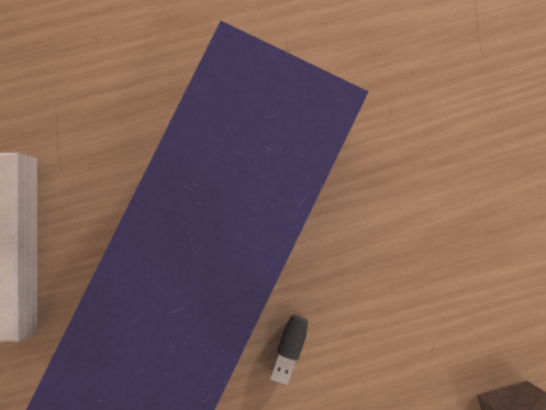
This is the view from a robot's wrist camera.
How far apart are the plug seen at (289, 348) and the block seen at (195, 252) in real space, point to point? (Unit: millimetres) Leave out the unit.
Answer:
69
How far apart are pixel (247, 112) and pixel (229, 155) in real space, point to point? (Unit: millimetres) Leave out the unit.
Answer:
16
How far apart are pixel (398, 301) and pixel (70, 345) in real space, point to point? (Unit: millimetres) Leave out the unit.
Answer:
136
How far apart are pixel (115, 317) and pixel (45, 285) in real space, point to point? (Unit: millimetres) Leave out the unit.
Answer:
79
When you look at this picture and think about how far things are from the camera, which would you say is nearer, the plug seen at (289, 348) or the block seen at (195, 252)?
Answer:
block
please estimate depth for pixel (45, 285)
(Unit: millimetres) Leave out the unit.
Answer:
202
